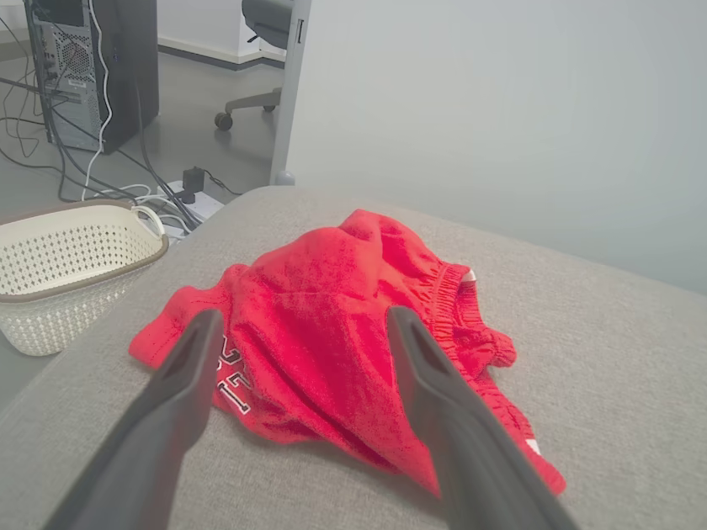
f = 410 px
Give me the depth of the computer tower located at <97, 62>. Answer: Approximately 1063 millimetres.
Estimate how far from the lens the spot at pixel <513, 113> is. Answer: Approximately 666 millimetres.
I need the actual distance from the spot at pixel <406, 151> to the garment located at <328, 348>, not the on-screen one. Answer: Approximately 581 millimetres.
In terms of distance to the camera, which is greater: the spot at pixel <247, 307> or the spot at pixel <406, 151>? Answer: The spot at pixel <406, 151>.
